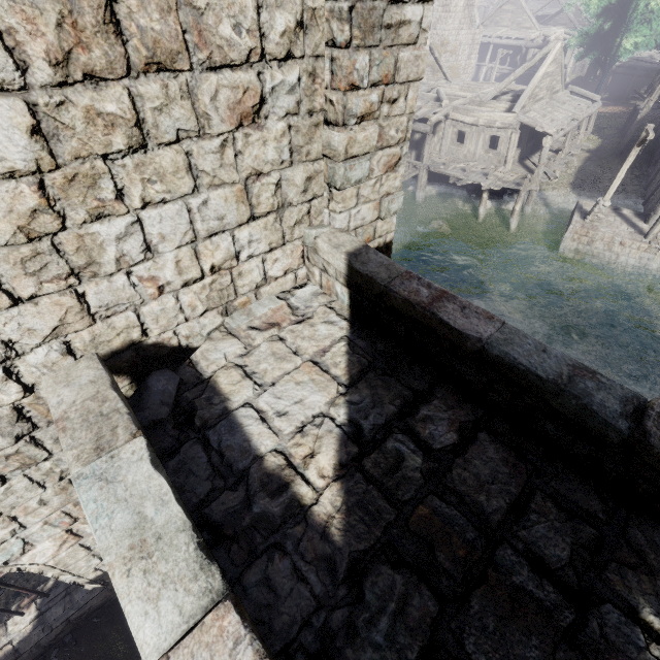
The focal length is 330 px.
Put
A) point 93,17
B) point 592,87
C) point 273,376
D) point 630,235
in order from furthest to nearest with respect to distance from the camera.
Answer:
1. point 592,87
2. point 630,235
3. point 273,376
4. point 93,17

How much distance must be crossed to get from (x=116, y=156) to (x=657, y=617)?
17.3 ft

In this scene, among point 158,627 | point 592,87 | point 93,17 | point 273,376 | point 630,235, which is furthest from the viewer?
point 592,87

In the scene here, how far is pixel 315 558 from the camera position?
253 cm

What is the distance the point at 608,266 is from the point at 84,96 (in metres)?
23.3

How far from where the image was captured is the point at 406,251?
20141mm

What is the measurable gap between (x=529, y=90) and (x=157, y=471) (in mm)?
27451

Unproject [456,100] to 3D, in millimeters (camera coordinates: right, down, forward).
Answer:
(8829, -16036, 23062)

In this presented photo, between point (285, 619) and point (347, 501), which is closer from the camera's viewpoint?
point (285, 619)

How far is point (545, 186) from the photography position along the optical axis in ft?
80.3

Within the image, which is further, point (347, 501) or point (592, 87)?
point (592, 87)

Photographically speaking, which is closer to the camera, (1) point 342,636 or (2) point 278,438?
(1) point 342,636

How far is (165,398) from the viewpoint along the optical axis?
11.3 feet

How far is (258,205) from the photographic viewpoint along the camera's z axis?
3.79m

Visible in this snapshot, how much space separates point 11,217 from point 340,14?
10.6 ft

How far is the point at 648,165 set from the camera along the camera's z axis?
23.9 meters

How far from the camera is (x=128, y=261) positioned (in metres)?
3.19

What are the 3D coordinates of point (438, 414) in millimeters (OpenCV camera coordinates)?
(1125, 869, 3412)

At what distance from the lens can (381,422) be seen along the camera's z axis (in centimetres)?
334

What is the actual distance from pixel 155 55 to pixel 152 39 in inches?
3.5

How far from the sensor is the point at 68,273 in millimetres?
2916

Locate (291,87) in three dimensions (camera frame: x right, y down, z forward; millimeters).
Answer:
(-384, -2413, 3279)

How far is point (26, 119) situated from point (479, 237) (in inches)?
885
